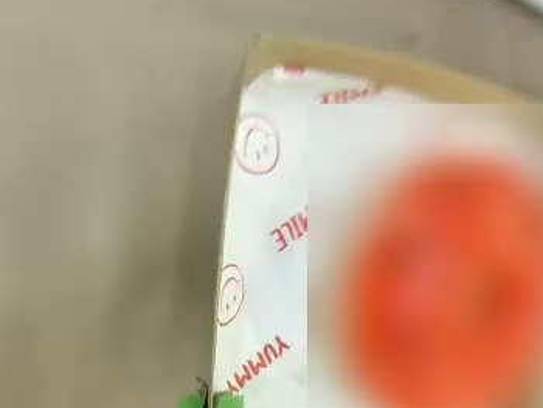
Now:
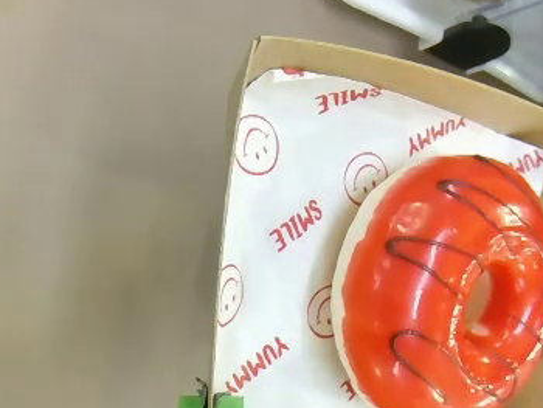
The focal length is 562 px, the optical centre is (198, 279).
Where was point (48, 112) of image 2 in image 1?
out of view
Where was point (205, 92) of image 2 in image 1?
[168, 36]
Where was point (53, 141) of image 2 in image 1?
out of view
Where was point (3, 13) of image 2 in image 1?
out of view
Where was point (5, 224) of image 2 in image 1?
out of view
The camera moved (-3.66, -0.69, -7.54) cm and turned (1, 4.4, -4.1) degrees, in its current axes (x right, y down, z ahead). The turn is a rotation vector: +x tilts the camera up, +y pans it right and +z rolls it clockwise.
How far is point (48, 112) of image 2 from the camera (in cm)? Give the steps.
Match in image 1: out of view, so can't triangulate
Depth ~ 35.9 cm
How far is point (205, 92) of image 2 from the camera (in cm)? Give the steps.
Match in image 1: (168, 36)
Lens distortion: too large to triangulate
Depth ~ 39.0 cm
